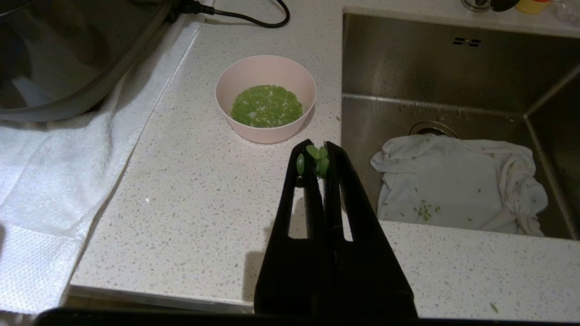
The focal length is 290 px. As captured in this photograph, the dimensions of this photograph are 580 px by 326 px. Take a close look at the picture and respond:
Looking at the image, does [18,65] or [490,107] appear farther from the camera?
[490,107]

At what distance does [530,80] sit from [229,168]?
655mm

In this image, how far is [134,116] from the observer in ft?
1.225

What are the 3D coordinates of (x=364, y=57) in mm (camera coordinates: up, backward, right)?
(219, -602, 152)

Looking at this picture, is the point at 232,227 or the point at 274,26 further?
the point at 274,26

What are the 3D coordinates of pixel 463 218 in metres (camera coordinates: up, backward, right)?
(-0.107, -0.564, 0.337)

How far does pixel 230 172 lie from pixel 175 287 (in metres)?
0.134

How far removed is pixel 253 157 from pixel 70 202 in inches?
8.04

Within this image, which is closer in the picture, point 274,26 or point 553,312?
point 553,312

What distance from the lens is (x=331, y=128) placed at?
0.382 m

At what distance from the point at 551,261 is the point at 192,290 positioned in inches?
14.71

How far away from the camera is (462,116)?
67.1 cm

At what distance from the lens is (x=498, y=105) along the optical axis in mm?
663

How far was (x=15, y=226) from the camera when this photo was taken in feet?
0.982

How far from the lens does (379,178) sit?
1.985 ft

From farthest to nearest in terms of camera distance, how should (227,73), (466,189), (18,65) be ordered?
(466,189) → (227,73) → (18,65)

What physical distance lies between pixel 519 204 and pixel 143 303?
0.684 metres

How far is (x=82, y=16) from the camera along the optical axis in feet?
0.880

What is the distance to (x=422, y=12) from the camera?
525 millimetres

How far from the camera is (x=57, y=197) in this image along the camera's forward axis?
1.028ft

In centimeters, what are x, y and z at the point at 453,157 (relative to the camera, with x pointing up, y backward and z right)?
(1.1, -60.7, 34.2)

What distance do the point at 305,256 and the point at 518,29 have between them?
2.167 feet

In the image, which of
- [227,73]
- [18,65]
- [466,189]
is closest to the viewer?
[18,65]
